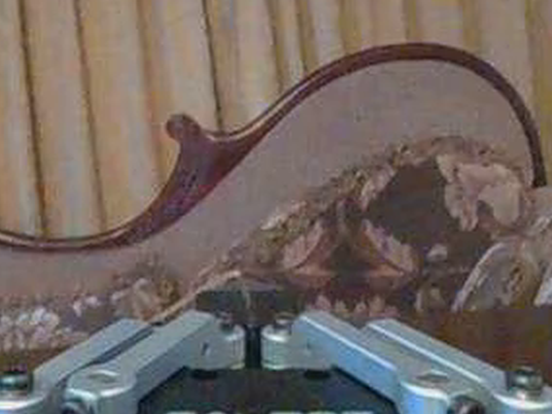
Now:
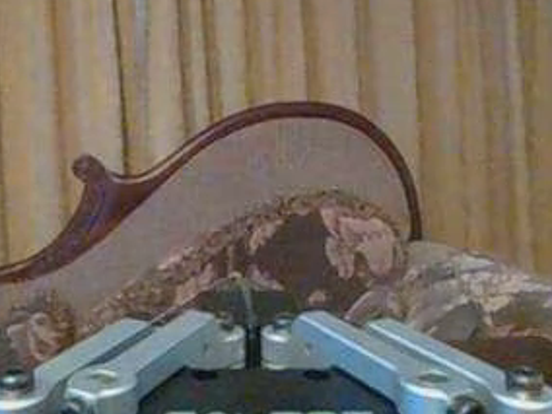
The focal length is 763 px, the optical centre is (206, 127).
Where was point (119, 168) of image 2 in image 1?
[214, 126]
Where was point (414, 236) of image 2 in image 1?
[539, 181]
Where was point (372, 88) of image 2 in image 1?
[479, 25]
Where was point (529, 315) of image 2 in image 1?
out of view
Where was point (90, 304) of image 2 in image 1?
[194, 267]
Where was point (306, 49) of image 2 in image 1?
out of view
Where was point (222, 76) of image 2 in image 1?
[315, 24]
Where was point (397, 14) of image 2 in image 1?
out of view
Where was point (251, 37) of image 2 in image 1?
out of view
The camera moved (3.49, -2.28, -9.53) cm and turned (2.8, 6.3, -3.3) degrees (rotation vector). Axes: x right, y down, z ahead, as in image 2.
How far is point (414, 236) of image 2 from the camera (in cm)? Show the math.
Same point in image 1: (539, 181)
Lens distortion: small
Without the rotation = (539, 181) rotated by (-2.8, -6.3, 3.3) degrees = (440, 232)
Shift in x = 440 - 414 = 26 px
Pixels from centre = 440 - 206 = 234 px
Depth = (focal length × move right - pixels from centre × move ahead) / shift = (763 × 3.49 - 234 × (-9.53)) / 26 = (2662.87 - (-2230.02)) / 26 = 4892.89 / 26 = 188.2 cm
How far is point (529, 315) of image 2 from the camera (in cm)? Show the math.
Same point in image 1: out of view, so can't triangulate
Estimated depth ≈ 114.0 cm
